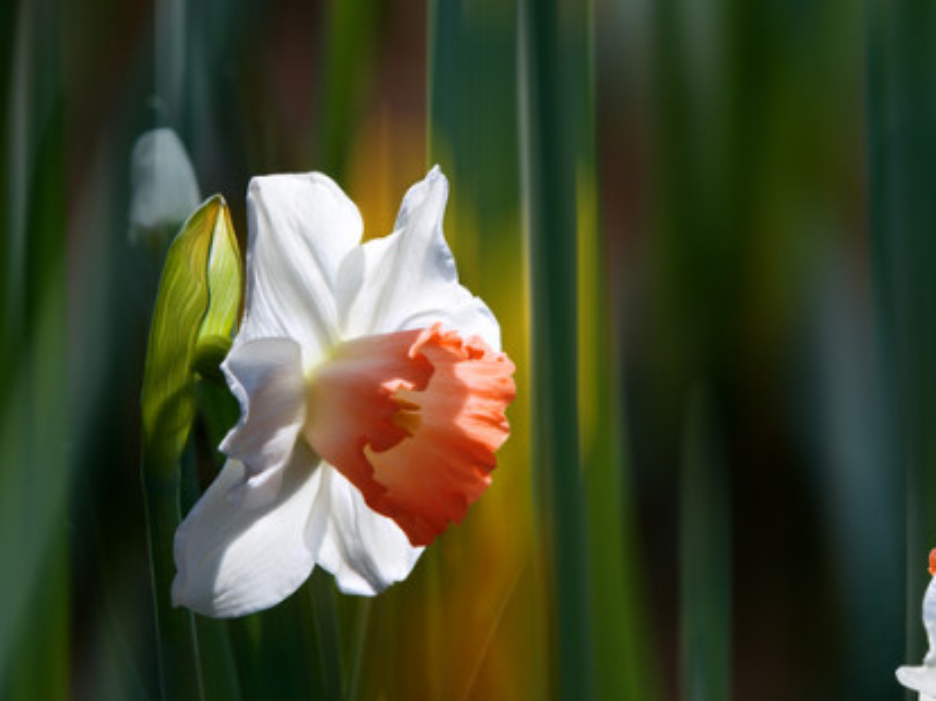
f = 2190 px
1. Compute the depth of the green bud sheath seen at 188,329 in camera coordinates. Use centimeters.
approx. 38.2 centimeters
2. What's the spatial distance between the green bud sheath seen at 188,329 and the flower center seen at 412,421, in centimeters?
approx. 4.2 centimeters
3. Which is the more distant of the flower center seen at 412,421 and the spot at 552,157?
the spot at 552,157
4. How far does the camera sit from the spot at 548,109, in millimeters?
approx. 504 millimeters
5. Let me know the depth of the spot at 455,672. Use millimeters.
approx. 513 millimeters
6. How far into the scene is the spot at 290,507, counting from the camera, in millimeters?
approx. 392 millimeters
